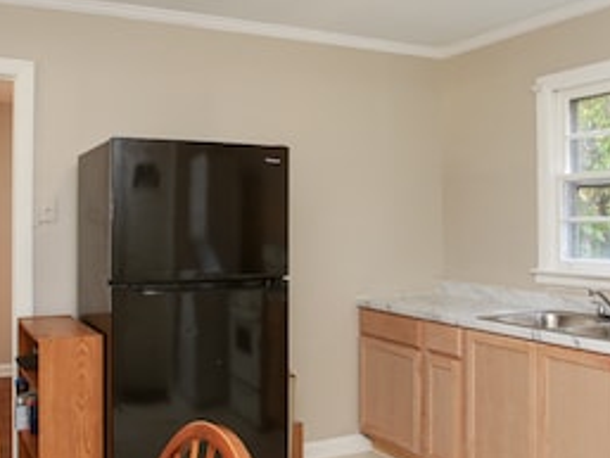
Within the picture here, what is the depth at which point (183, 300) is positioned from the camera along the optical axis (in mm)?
2836

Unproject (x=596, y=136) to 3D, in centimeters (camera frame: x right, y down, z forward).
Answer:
(139, -44, 350)

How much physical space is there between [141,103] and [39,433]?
162 centimetres

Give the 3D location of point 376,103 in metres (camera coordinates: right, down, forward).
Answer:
(0.40, -0.72, 4.16)

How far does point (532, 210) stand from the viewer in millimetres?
3739

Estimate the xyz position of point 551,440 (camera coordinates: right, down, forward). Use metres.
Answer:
(0.97, 0.83, 2.91)

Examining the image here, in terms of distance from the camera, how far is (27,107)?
10.6ft

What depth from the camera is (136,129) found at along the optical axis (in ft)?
11.5

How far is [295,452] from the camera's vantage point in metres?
3.73

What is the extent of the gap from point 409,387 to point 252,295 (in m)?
1.16

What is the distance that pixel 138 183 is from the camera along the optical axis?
2750 millimetres

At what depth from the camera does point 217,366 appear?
289 centimetres

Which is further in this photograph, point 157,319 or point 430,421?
point 430,421

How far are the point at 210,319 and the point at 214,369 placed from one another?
0.20m

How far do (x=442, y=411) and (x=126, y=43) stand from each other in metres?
2.33

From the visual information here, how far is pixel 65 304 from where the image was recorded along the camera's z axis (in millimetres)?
3322

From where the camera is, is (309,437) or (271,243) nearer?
(271,243)

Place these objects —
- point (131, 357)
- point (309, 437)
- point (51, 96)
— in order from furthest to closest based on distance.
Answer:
1. point (309, 437)
2. point (51, 96)
3. point (131, 357)

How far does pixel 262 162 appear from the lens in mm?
3004

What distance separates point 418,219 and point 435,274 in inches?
13.5

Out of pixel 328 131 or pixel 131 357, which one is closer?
pixel 131 357

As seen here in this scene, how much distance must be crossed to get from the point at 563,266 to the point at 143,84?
7.38 ft

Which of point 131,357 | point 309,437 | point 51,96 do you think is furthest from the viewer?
point 309,437
